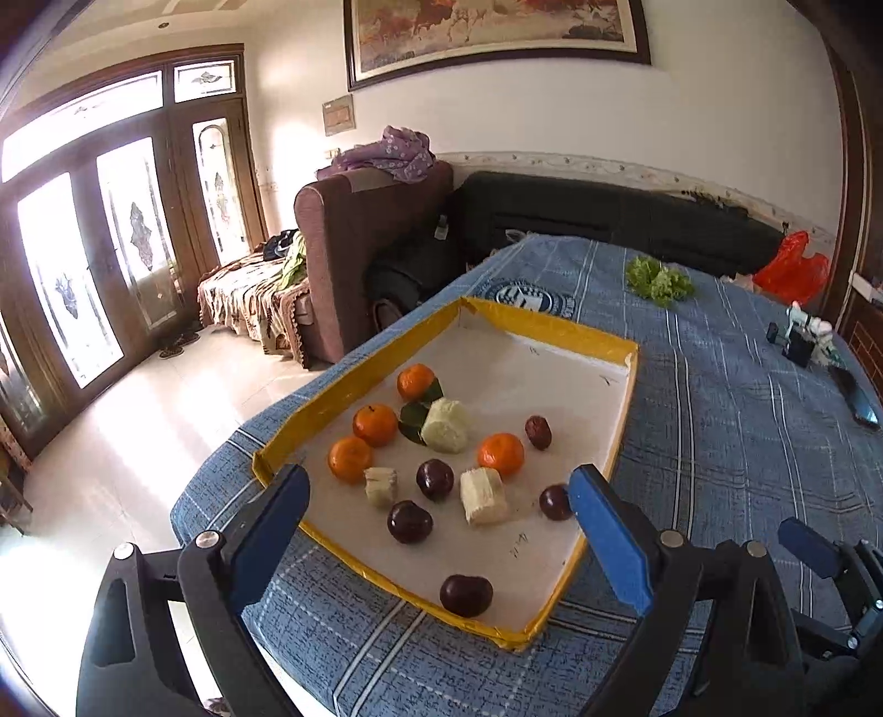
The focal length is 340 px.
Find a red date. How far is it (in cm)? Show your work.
Pixel: (537, 432)
Edge pixels: (531, 415), (546, 449)
Size in pixels = √((546 - 531)² + (449 - 415)²) = 37 px
Physical size ≈ 3.1 cm
Distance from the camera = focal length · physical size / size in pixels = 340 · 3.1 / 37 = 28.5 cm
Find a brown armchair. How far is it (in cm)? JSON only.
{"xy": [363, 242], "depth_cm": 138.0}
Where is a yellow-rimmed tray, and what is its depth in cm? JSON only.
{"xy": [558, 332], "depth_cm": 37.3}
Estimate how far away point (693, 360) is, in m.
0.35
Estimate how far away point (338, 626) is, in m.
0.15
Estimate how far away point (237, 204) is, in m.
2.48
